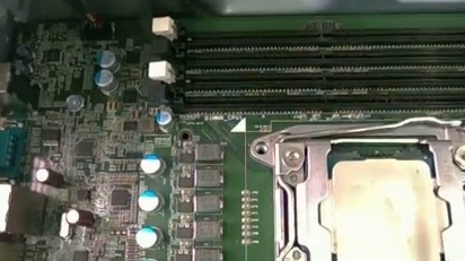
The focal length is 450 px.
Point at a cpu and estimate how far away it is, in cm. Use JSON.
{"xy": [384, 218], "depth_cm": 17.0}
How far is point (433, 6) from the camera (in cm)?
19.8
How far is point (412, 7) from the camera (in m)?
0.199
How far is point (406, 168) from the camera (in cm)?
17.5
